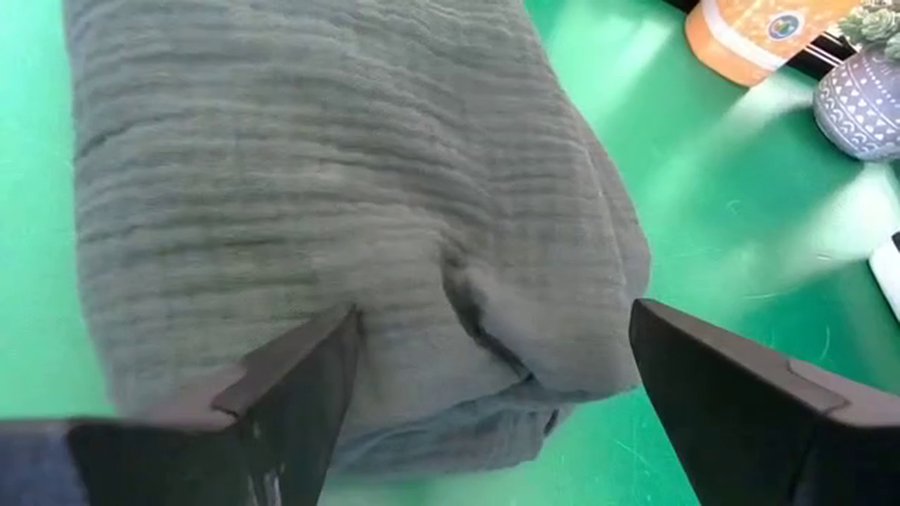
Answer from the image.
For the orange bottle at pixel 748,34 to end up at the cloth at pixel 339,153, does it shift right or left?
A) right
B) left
B) left
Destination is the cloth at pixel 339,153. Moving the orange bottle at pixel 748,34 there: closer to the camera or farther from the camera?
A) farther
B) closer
B) closer
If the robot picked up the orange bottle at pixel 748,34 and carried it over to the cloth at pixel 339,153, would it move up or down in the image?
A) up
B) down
B) down
